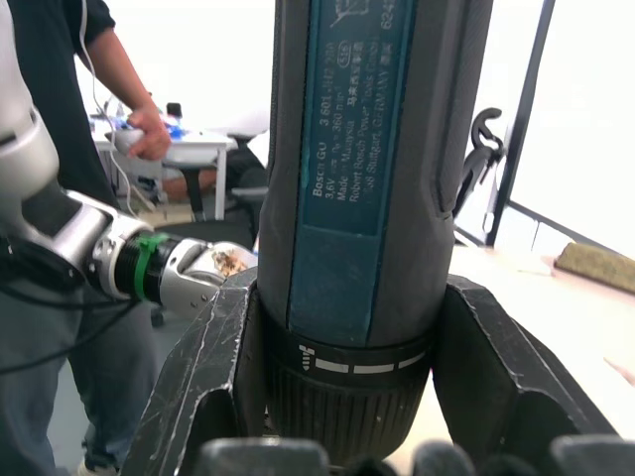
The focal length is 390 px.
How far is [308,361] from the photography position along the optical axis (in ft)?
0.24

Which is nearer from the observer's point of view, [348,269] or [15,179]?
[348,269]

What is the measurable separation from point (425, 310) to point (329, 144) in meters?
0.04

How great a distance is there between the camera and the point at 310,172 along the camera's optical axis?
6.4 centimetres

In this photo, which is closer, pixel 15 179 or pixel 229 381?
pixel 229 381

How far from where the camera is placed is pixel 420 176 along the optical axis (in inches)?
2.44

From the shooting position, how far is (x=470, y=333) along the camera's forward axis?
6.9 centimetres

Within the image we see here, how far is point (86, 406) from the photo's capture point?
85.9 cm

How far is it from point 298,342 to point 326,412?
16mm

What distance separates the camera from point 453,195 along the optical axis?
66 millimetres

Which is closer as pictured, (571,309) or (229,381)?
(229,381)

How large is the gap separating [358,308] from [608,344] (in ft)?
1.62

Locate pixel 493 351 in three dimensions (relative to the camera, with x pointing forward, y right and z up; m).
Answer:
(0.062, 0.028, -0.018)

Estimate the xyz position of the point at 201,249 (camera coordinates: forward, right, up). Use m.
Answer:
(0.281, -0.083, -0.010)

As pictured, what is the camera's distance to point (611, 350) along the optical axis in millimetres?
417

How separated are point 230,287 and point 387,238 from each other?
35mm

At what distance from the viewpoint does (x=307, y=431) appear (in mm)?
81

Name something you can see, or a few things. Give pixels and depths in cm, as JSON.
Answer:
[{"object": "person", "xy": [99, 59], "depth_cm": 74.6}]
